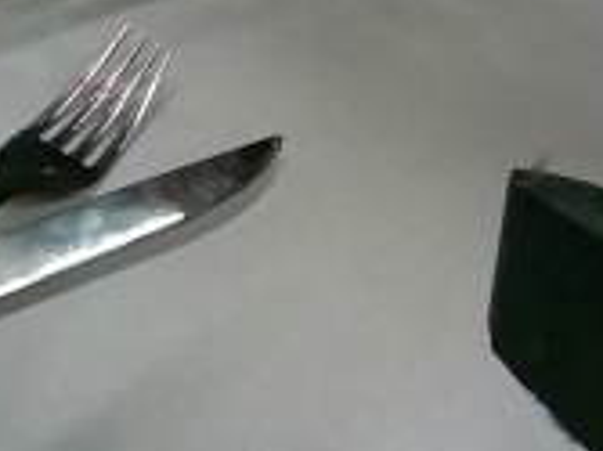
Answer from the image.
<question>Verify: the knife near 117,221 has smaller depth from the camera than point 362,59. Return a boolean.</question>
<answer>true</answer>
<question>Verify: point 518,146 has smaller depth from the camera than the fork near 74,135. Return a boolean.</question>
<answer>false</answer>
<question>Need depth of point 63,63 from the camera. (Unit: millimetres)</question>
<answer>209 millimetres.</answer>
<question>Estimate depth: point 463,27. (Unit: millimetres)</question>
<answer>Around 293 millimetres.</answer>
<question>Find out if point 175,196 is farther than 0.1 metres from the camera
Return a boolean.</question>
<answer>true</answer>
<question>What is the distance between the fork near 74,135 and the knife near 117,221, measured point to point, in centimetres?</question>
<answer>Looks like 2.9 centimetres.</answer>
